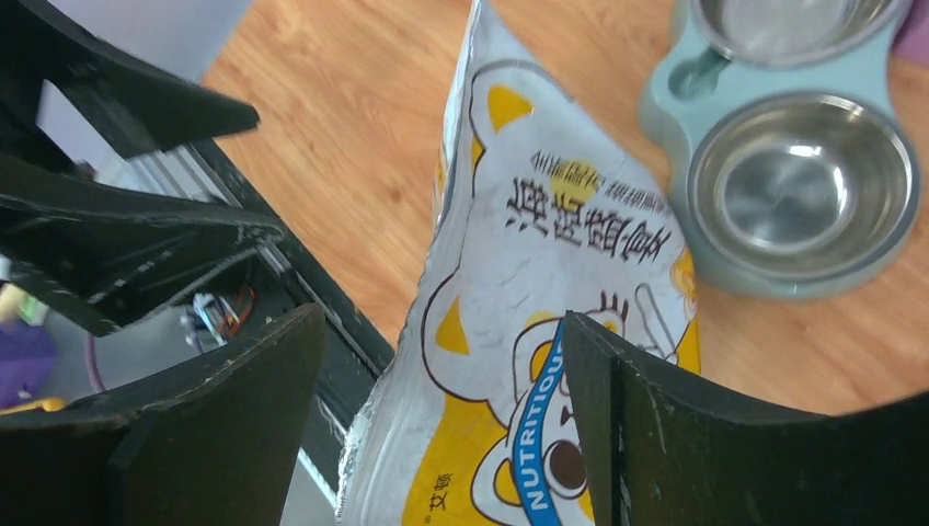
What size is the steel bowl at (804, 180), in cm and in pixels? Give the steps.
True size ≈ 12.9 cm
Edge pixels: (803, 93), (803, 281)
Size in pixels = 281 - 93 = 188 px
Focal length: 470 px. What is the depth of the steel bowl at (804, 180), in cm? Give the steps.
Distance = focal length * true size / size in pixels = 470 * 12.9 / 188 = 32.2 cm
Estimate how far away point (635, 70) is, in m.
0.416
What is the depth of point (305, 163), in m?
0.545
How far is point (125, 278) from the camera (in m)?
0.190
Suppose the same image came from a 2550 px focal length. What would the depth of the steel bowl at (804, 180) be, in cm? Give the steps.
Distance = focal length * true size / size in pixels = 2550 * 12.9 / 188 = 175.0 cm
